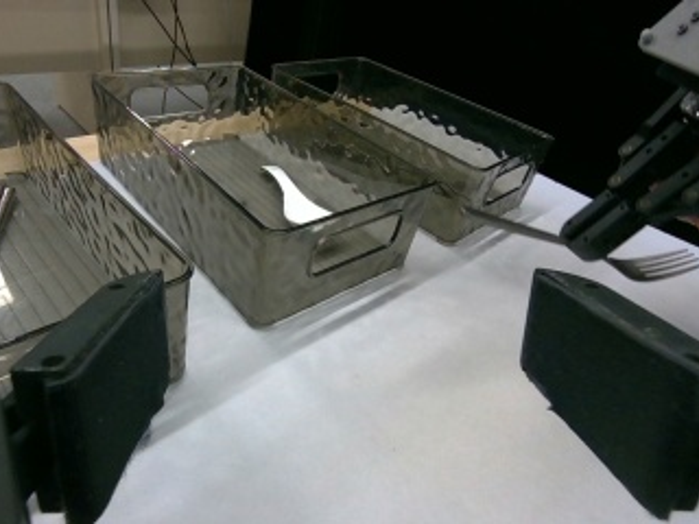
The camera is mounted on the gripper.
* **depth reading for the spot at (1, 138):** 34 cm
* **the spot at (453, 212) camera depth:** 41 cm
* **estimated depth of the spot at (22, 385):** 6 cm
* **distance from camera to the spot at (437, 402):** 28 cm
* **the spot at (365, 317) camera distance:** 33 cm
